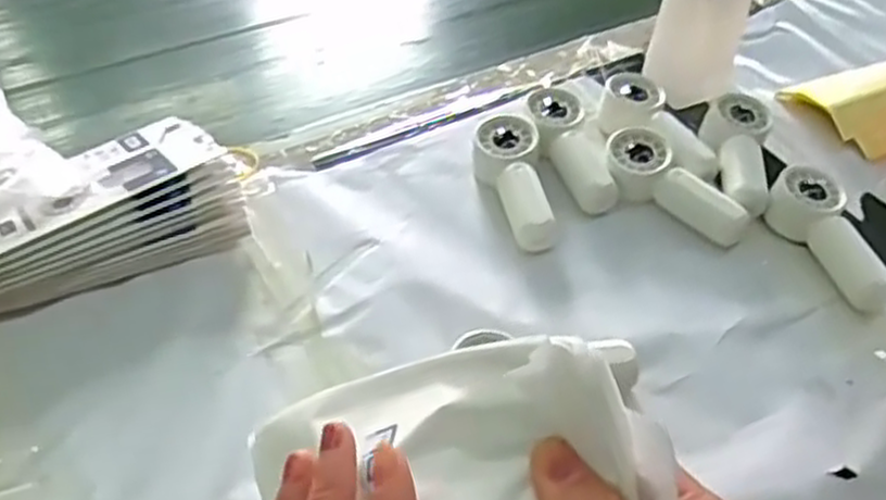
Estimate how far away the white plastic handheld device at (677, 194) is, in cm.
58.9
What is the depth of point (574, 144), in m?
0.597
